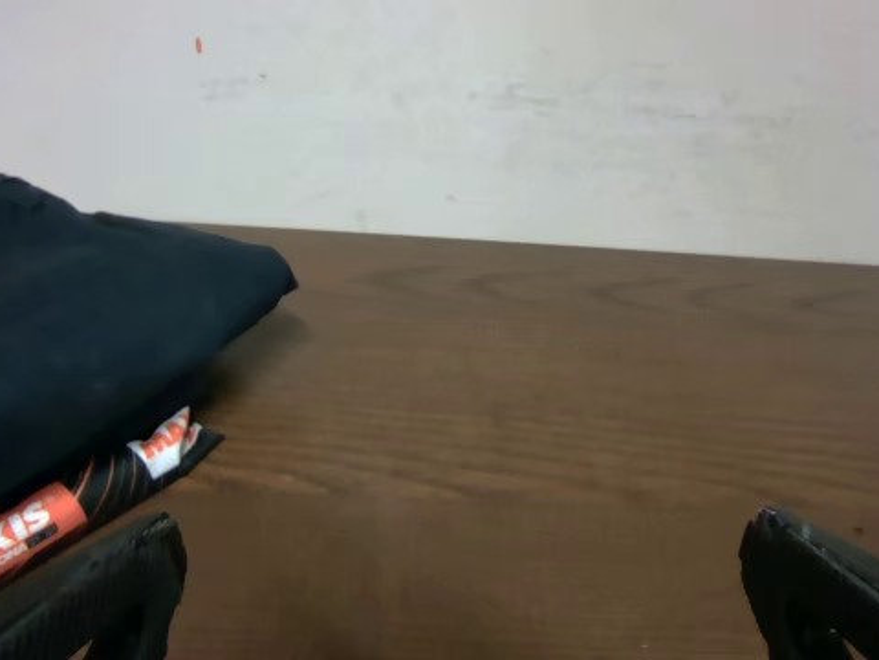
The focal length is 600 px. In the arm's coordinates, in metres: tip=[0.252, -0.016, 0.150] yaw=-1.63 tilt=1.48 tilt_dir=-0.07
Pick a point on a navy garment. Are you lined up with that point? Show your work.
Navy garment: at (55, 308)
Where the gripper would land if lowered straight down: below the image
Error right in the image ≈ -0.188 m
Error up in the image ≈ 0.183 m
Image right, in the arm's axes = (cos(yaw), sin(yaw)) = (cos(-1.63), sin(-1.63)) = (-0.059, -0.998)
Image up, in the arm's axes = (-sin(yaw), cos(yaw)) = (0.998, -0.059)
Move = error right × image right + error up × image up = -0.188 × (-0.059, -0.998) + 0.183 × (0.998, -0.059) = (0.194, 0.177) m
Goal = tip + move = (0.252, -0.016) + (0.194, 0.177) = (0.446, 0.161) m
Distance to move = √(0.194² + 0.177²) = 0.263 m
Lined up (within 0.02 m)? 0.263 ≥ 0.02, so no
